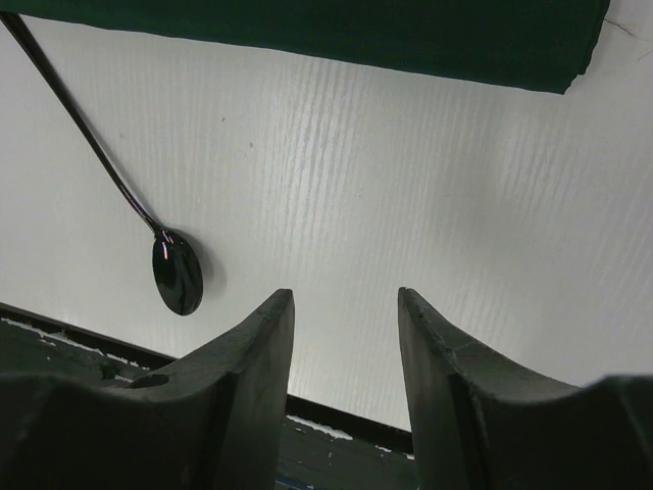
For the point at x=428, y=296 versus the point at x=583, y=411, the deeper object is the point at x=428, y=296.
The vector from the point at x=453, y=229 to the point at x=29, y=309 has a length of 33cm.
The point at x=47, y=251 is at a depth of 32cm.
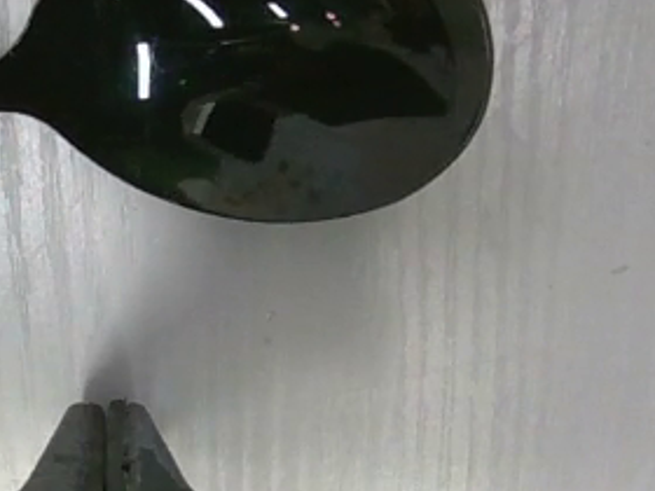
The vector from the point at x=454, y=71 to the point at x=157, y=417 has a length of 7cm.
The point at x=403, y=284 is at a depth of 14cm.
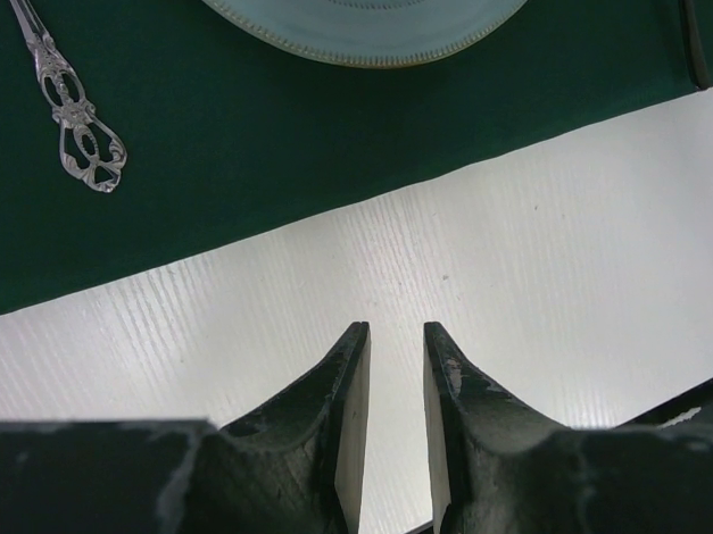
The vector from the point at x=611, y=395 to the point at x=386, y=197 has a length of 21cm.
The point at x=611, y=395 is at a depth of 33cm.
